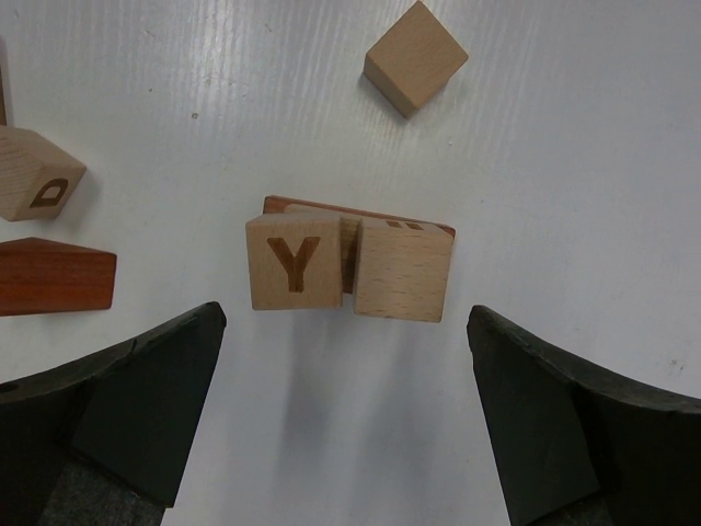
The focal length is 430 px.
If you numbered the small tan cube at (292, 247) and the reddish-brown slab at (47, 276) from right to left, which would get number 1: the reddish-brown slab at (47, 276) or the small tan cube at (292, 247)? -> The small tan cube
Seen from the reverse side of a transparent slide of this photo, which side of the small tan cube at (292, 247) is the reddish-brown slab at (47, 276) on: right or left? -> Right
